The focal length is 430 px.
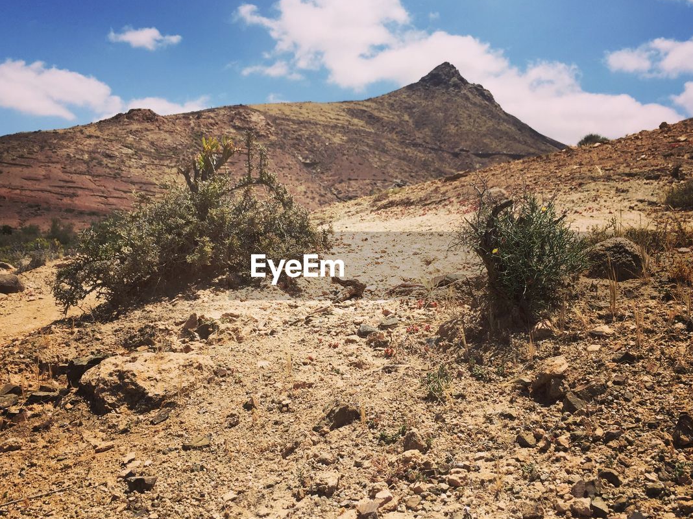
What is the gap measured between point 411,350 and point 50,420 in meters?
4.13

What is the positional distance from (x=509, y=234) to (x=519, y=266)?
408mm

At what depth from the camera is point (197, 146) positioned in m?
44.3

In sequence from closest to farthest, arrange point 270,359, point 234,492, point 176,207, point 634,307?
point 234,492 → point 634,307 → point 270,359 → point 176,207

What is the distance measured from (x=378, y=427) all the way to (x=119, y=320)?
5022mm

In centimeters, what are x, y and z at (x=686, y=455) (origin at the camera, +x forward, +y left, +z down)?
(277, -226, 130)

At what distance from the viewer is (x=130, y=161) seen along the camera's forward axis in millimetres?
38975

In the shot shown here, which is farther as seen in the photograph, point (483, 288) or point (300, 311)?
point (300, 311)

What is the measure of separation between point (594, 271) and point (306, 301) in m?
4.29

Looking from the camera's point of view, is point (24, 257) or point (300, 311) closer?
point (300, 311)

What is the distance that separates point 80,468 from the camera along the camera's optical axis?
3.96 meters

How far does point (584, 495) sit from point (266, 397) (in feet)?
10.1

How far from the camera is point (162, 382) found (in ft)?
16.2

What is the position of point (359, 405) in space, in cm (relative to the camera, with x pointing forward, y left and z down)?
(412, -12, 143)

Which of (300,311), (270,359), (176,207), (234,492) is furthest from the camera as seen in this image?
(176,207)

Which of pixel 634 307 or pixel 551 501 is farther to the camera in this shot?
pixel 634 307

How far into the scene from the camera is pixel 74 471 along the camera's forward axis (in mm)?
3929

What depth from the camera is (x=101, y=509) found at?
3442mm

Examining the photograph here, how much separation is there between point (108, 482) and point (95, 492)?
0.37 ft

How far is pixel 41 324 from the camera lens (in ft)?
24.0

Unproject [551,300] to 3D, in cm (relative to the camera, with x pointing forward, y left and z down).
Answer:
(482, -235, 47)

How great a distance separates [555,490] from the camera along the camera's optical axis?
2835mm

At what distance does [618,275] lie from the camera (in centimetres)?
517
